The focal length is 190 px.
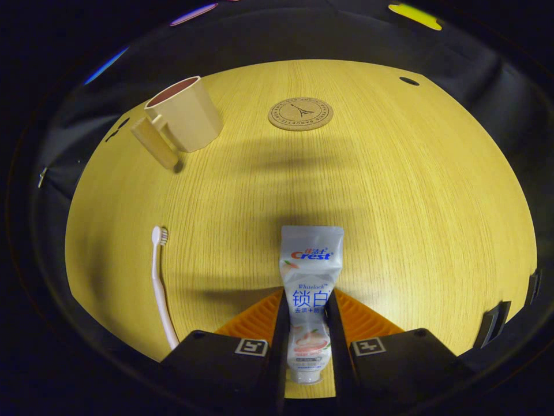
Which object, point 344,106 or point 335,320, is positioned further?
point 344,106

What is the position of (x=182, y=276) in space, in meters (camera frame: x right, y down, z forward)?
(-0.111, 0.086, 0.179)

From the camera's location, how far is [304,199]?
0.612ft

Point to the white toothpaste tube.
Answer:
(310,271)

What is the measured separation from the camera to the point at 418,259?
13.6 cm

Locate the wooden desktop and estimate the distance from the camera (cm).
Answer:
(398, 191), 17.0 cm

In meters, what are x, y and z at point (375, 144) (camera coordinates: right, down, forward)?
(0.124, -0.095, 0.200)

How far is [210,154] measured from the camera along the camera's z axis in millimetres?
239

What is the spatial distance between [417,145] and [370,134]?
0.240ft

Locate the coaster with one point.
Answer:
[301, 114]

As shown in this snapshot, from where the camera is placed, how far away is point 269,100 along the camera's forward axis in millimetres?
273

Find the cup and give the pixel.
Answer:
(182, 119)

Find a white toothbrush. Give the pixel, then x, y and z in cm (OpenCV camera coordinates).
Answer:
(158,283), at (-14.8, 10.0, 17.3)

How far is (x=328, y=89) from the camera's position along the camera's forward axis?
26.5 cm

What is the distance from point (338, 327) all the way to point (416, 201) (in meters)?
0.166

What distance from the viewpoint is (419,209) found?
6.15 inches

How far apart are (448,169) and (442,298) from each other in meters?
0.193

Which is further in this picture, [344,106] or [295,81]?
[295,81]

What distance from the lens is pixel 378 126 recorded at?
213mm

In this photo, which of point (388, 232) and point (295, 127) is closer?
point (388, 232)

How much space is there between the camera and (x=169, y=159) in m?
0.217

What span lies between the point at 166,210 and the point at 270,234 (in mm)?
151
